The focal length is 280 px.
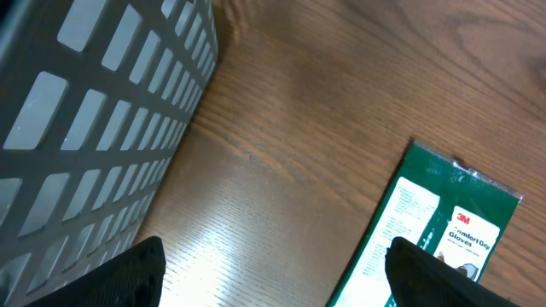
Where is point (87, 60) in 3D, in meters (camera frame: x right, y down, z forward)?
(-0.067, -0.033, 0.098)

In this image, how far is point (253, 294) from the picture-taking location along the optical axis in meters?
0.32

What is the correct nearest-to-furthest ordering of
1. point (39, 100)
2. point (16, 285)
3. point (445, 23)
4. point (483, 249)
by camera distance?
point (39, 100) < point (16, 285) < point (483, 249) < point (445, 23)

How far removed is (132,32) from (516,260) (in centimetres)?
44.3

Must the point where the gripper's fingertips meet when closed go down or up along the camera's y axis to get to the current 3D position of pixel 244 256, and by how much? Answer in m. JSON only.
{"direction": "down", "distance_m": 0.085}

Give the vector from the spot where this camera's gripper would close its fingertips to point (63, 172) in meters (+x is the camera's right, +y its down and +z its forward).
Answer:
(-0.086, -0.026, 0.018)

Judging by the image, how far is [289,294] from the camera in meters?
0.32

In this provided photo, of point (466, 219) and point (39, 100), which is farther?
point (466, 219)

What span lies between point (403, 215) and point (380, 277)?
75 millimetres

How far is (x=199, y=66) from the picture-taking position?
0.23m

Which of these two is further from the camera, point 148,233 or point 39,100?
point 148,233

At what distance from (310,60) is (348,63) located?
0.05 m

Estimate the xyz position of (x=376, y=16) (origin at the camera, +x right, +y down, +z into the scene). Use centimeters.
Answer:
(12.1, -16.4, 33.0)

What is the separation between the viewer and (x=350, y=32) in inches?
12.94

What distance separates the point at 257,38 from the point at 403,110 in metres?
0.19

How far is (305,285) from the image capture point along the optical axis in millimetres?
322

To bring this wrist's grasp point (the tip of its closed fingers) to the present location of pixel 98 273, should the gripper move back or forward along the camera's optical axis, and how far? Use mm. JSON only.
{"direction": "back", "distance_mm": 29}

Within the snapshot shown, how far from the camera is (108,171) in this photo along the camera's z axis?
0.15 m

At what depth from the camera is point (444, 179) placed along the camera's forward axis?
317 millimetres

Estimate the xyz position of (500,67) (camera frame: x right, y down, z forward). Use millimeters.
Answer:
(271, -104, 331)

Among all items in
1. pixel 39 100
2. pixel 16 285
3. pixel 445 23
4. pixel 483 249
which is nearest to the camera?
pixel 39 100

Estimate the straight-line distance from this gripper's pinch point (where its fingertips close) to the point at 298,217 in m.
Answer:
0.23

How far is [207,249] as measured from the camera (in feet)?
1.05

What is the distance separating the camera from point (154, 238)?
91 mm

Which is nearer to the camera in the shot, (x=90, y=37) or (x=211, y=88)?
(x=90, y=37)

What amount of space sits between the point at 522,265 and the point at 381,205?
0.610ft

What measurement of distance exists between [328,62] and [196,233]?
0.828 ft
